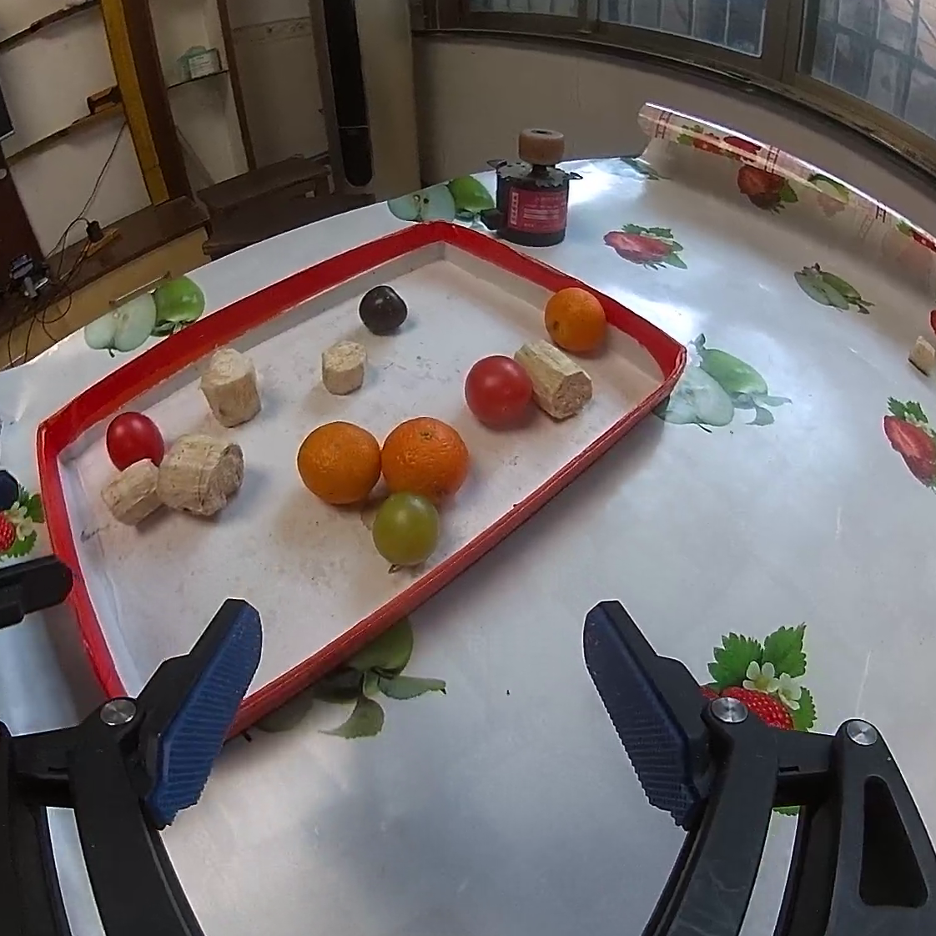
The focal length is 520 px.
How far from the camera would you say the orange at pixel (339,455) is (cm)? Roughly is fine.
20cm.
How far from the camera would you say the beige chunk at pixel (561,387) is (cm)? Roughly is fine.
23cm.
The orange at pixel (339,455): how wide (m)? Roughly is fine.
0.03m.
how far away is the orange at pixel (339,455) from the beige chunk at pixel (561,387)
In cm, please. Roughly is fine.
11cm.
